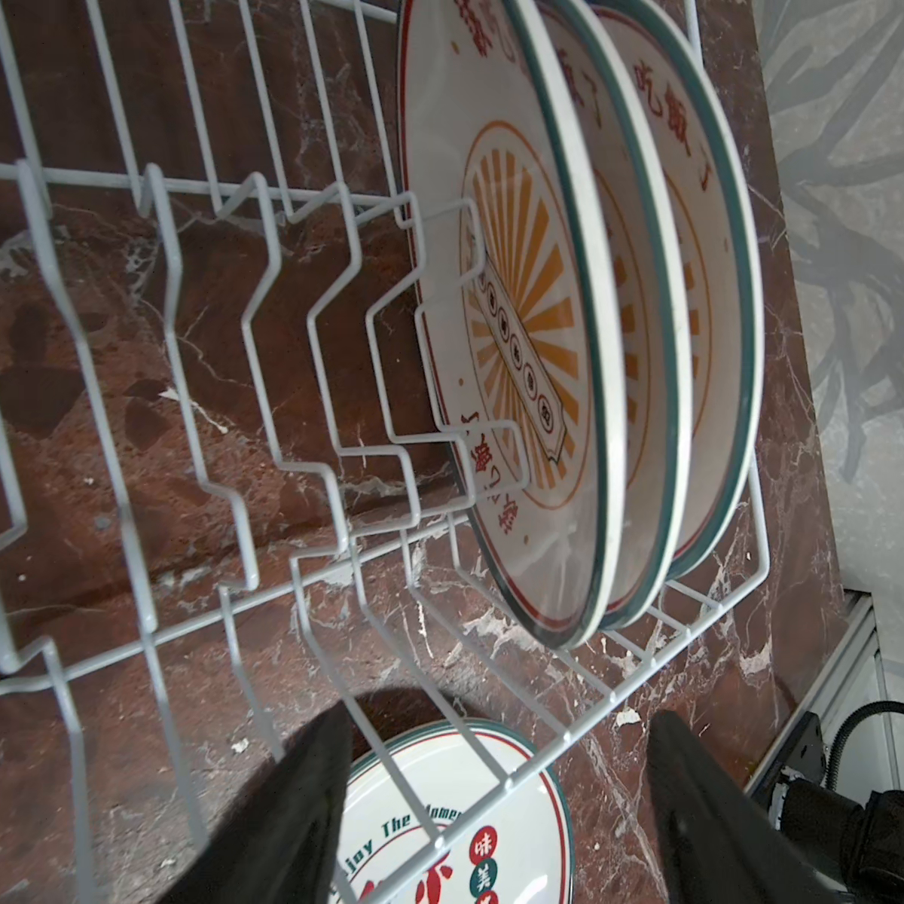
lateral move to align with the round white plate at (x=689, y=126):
right 0.050 metres
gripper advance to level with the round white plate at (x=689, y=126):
0.086 metres
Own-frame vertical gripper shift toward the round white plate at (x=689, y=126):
up
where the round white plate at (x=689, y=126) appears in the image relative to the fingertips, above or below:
above
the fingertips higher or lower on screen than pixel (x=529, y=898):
higher
